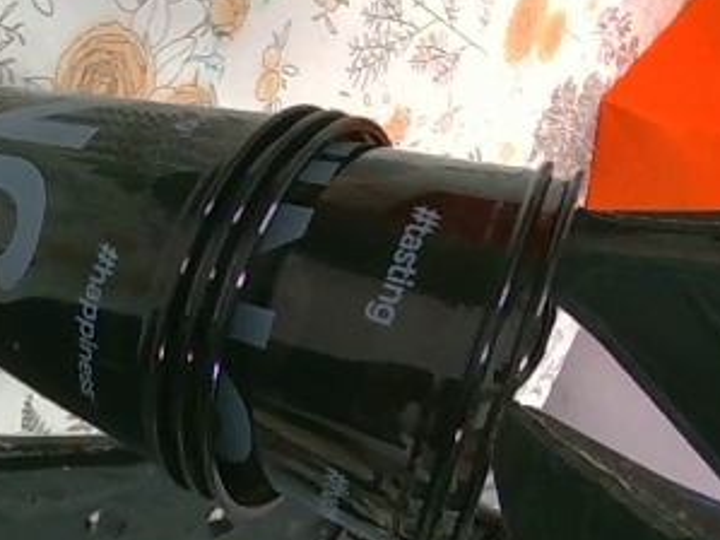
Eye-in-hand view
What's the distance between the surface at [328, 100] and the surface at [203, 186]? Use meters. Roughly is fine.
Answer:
0.20 meters
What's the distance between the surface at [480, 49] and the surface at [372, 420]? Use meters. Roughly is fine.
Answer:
0.34 meters
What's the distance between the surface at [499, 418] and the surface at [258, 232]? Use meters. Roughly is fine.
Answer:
0.06 meters
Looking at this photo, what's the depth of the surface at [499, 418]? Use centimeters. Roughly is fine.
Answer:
15 centimeters
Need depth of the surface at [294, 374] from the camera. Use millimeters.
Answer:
172 millimeters
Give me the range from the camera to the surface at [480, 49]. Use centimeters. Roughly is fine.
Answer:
47 centimeters
